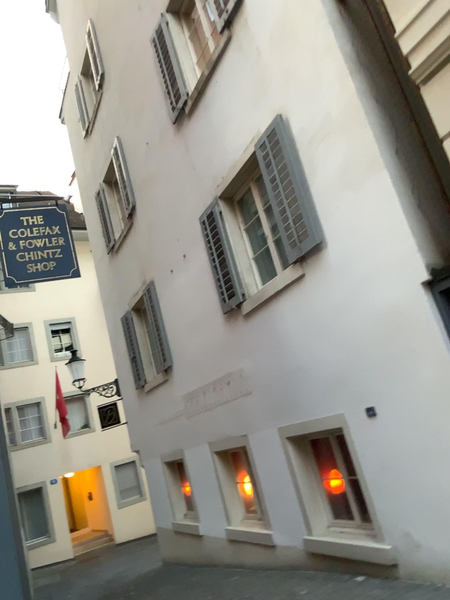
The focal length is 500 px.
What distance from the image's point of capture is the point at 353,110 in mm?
4098

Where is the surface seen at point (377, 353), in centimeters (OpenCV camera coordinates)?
(129, 50, 416)

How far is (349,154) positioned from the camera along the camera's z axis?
13.8 ft

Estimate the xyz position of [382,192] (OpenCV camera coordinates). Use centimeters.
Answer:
(125, -80, 393)

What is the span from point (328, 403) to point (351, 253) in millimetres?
1487

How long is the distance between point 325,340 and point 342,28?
2.78m

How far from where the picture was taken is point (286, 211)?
4.95 m

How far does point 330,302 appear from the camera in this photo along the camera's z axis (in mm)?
4594

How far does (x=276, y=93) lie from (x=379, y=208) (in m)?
1.76

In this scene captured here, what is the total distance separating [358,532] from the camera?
4.73m

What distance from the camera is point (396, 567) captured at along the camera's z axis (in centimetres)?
422

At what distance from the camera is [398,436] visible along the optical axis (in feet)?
13.3

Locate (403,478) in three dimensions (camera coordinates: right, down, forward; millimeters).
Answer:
(1462, 1504, 4051)

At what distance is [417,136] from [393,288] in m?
1.29

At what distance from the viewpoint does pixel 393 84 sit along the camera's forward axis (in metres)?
4.33

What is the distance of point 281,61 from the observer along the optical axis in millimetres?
4812
